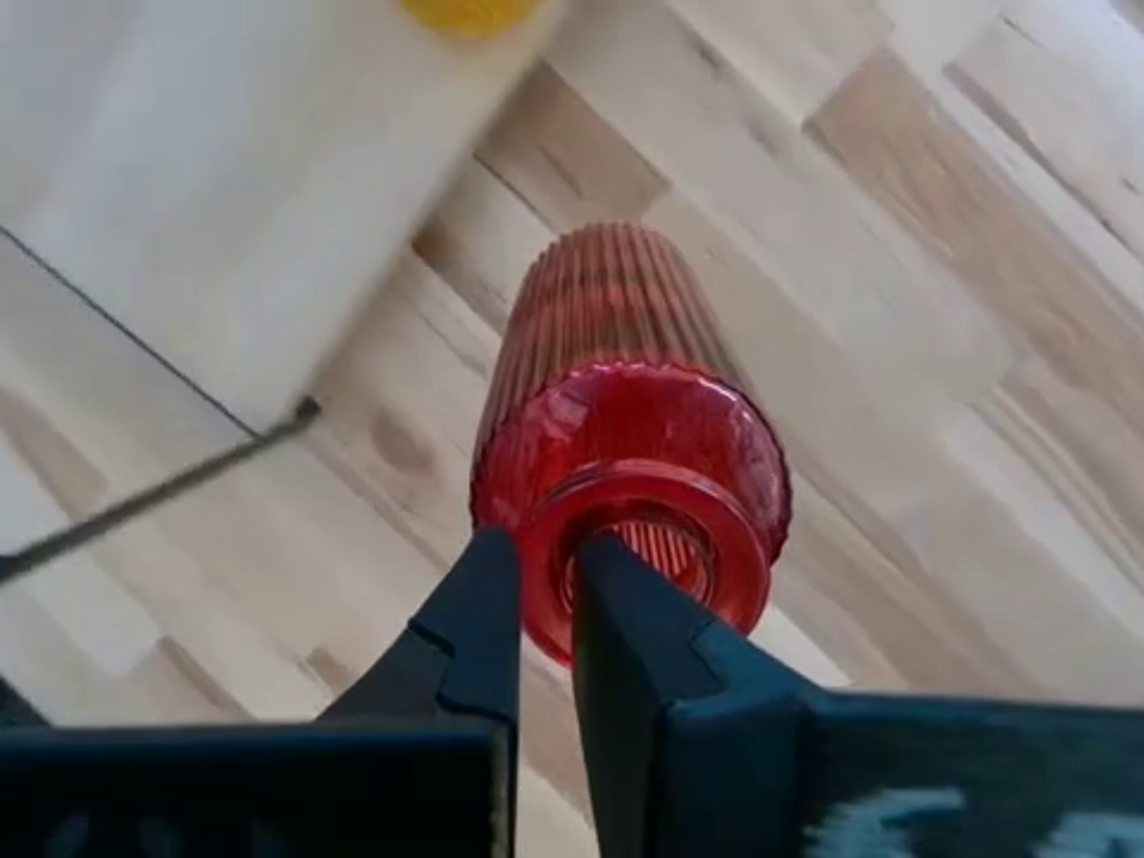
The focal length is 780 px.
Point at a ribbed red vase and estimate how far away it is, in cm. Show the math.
Location: (628, 449)
Opposite edges: (474, 520), (741, 393)
Size in pixels = sqrt((741 - 474)^2 + (520 - 393)^2) = 296 px
True size ≈ 4.5 cm
Depth = focal length * true size / size in pixels = 780 * 4.5 / 296 = 11.9 cm
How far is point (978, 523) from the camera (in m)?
0.294
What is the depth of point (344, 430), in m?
0.340
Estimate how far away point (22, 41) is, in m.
0.288
